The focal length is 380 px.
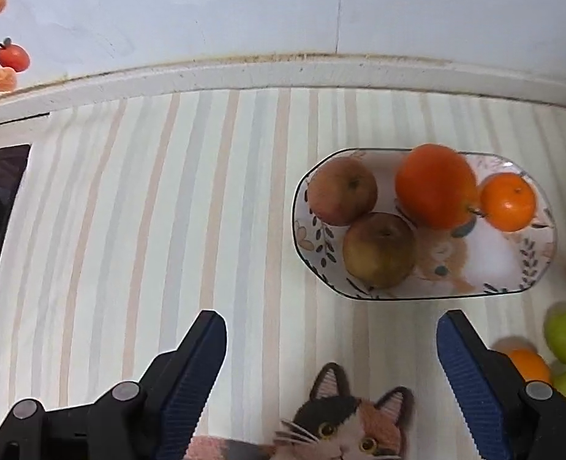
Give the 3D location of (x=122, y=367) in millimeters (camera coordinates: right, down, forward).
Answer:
(-163, 136, 333)

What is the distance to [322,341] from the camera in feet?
1.088

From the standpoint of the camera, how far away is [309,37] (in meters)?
0.389

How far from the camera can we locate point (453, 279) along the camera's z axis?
1.082ft

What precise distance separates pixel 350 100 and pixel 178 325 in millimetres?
321

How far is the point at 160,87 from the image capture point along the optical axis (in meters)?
0.450

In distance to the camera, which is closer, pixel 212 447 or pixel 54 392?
pixel 212 447

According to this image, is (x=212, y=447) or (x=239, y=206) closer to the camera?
(x=212, y=447)

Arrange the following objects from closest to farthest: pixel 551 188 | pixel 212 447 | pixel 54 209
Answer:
1. pixel 212 447
2. pixel 551 188
3. pixel 54 209

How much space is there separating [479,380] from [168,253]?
342 millimetres

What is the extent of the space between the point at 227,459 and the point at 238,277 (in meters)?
0.176

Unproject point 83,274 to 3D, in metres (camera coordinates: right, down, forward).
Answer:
(-0.222, 0.050, 0.374)

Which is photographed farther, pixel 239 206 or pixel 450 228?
pixel 239 206

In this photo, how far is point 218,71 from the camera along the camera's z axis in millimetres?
427

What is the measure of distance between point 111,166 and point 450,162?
0.379 meters

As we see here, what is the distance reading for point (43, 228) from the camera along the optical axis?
1.309 feet

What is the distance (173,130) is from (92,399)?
32.0 cm

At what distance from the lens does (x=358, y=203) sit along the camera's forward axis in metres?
0.315

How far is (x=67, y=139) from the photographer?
0.449 m

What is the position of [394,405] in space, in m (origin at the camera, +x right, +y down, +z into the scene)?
(0.096, 0.160, 0.302)

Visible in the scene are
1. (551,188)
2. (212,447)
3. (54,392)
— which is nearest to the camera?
(212,447)

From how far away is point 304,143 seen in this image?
415 millimetres

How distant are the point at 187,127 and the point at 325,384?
0.327 meters
